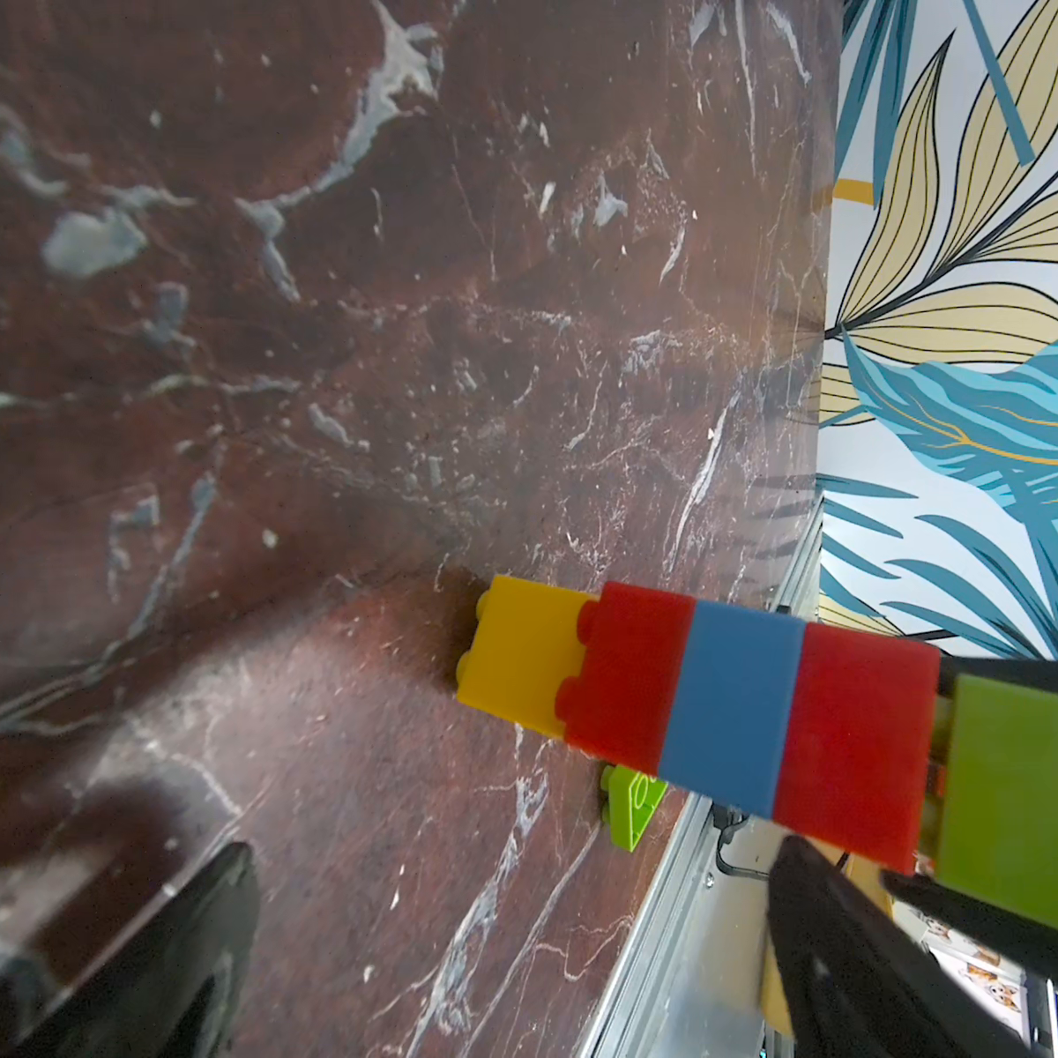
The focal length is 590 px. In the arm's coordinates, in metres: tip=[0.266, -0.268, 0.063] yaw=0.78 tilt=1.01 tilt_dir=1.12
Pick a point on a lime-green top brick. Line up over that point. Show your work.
Lime-green top brick: pixel (1026, 787)
Going straight down, the gripper lands at: (319, 766)
Offset right in the image ≈ 0.042 m
Offset up in the image ≈ 0.013 m, ignoring height (the point only appears below the landing spot because of the viewpoint)
Image right, in the arm's axes = (cos(yaw), sin(yaw)) = (cos(0.78), sin(0.78)) = (0.711, 0.703)
Image up, in the arm's axes = (-sin(yaw), cos(yaw)) = (-0.703, 0.711)
Move = offset right × image right + offset up × image up = 0.042 × (0.711, 0.703) + 0.013 × (-0.703, 0.711) = (0.021, 0.039) m
Target = tip + move = (0.266, -0.268) + (0.021, 0.039) = (0.287, -0.229) m
Distance to move = √(0.021² + 0.039²) = 0.044 m
Lined up before the move (within 0.02 m)? 0.044 ≥ 0.02, so no
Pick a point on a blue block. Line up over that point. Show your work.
Blue block: pixel (733, 722)
Going straight down, the gripper lands at: (319, 766)
Offset right in the image ≈ 0.027 m
Offset up in the image ≈ 0.018 m
Image right, in the arm's axes = (cos(yaw), sin(yaw)) = (cos(0.78), sin(0.78)) = (0.711, 0.703)
Image up, in the arm's axes = (-sin(yaw), cos(yaw)) = (-0.703, 0.711)
Move = offset right × image right + offset up × image up = 0.027 × (0.711, 0.703) + 0.018 × (-0.703, 0.711) = (0.007, 0.032) m
Target = tip + move = (0.266, -0.268) + (0.007, 0.032) = (0.273, -0.236) m
Distance to move = √(0.007² + 0.032²) = 0.033 m
Lined up before the move (within 0.02 m)? 0.033 ≥ 0.02, so no
